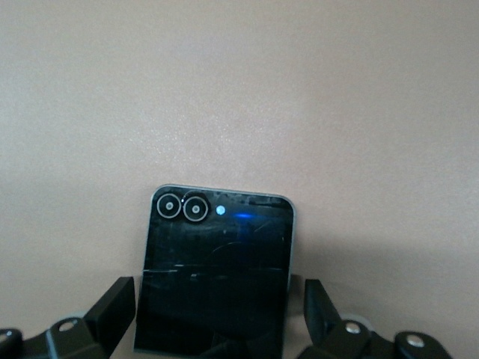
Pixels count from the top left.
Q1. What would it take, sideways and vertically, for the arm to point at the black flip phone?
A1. The offset is 2 mm to the left and 12 mm up.

